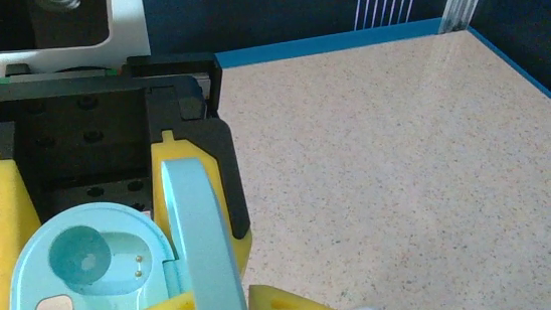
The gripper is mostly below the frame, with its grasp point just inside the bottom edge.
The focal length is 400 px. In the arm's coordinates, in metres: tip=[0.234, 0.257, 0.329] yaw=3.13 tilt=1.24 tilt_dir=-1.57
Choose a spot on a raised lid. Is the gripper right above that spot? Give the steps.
Raised lid: at (204, 246)
Spot straight below the gripper: (236, 305)
Gap right in the picture ≈ -0.005 m
Gap up in the picture ≈ -0.003 m
Picture right, in the arm's axes = (cos(yaw), sin(yaw)) = (cos(3.13), sin(3.13)) = (-1.000, 0.012)
Picture up, in the arm's axes = (-sin(yaw), cos(yaw)) = (-0.012, -1.000)
Move = gap right * picture right + gap up * picture up = -0.005 * (-1.000, 0.012) + (-0.003) * (-0.012, -1.000) = (0.005, 0.003) m
Goal = tip + move = (0.234, 0.257) + (0.005, 0.003) = (0.239, 0.260) m
Length of the move = sqrt(0.005^2 + 0.003^2) = 0.006 m
Lined up (within 0.02 m)? 0.006 < 0.02, so yes
